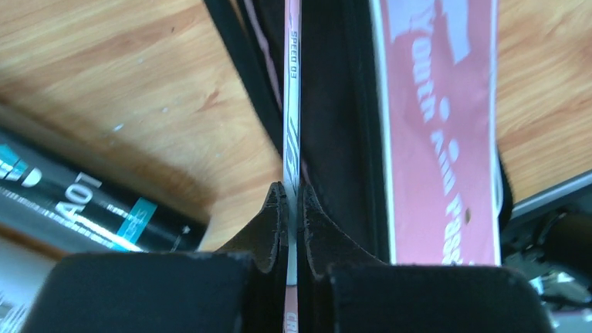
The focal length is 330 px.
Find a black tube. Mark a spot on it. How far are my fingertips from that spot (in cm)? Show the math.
Where the fingertips would meet: at (293, 189), depth ≈ 14.9 cm
Black tube: at (27, 189), depth ≈ 20.0 cm
Ahead = object depth - fingertip depth = 20.0 - 14.9 = 5.1 cm
Right of the fingertips ≈ -16.2 cm
Down from the fingertips ≈ 0.6 cm
Total distance = √(ahead² + right² + down²) = √(5.1² + (-16.2)² + 0.6²) = 17.0 cm
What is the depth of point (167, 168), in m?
0.27
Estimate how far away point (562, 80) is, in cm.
30.9
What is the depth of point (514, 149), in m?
0.32
